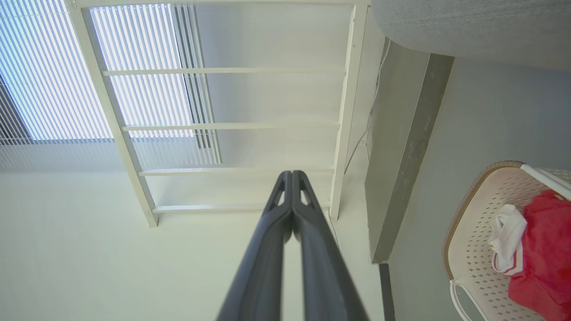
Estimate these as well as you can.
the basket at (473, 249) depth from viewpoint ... 17 in
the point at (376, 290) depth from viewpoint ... 37 in
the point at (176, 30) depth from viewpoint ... 28 in
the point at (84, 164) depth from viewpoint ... 42 in
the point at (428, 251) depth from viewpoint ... 28 in
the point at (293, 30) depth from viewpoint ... 32 in
